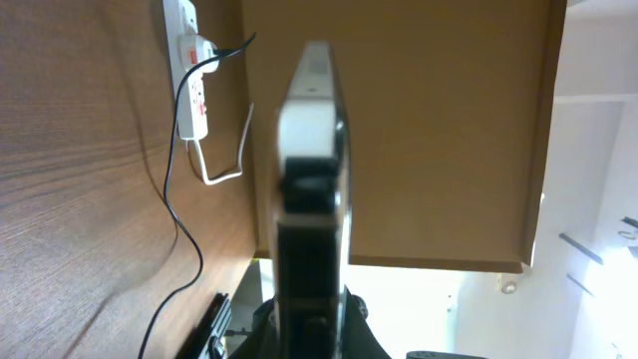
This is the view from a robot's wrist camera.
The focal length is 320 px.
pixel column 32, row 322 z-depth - 0.259 meters
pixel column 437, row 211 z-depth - 0.903 meters
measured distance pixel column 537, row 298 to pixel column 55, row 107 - 3.185 meters
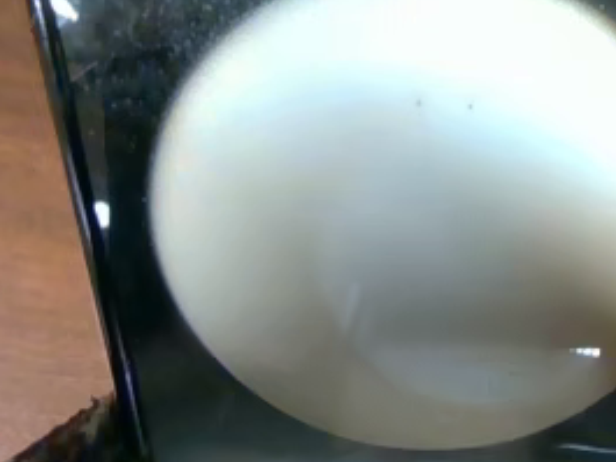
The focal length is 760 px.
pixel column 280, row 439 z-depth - 0.091 meters
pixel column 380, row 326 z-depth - 0.083 meters
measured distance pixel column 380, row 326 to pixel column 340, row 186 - 0.017 meters
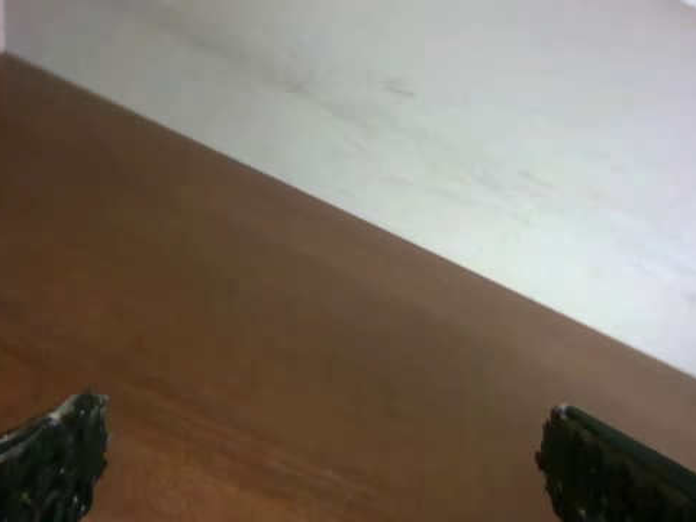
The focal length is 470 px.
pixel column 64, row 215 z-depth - 0.399 meters
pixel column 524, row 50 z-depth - 0.520 meters
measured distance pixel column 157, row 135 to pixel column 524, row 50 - 0.454 meters
